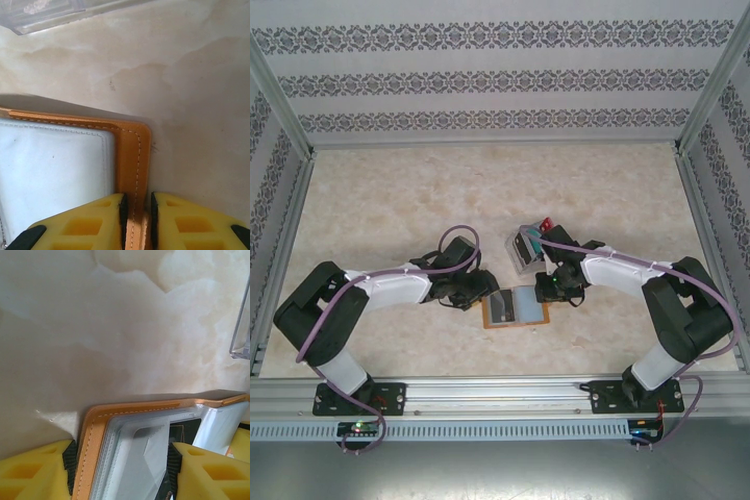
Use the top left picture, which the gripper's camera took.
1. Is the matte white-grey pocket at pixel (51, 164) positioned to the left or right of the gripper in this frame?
To reach the matte white-grey pocket at pixel (51, 164), the hand has to go left.
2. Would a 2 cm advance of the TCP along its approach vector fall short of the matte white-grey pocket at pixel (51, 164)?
nope
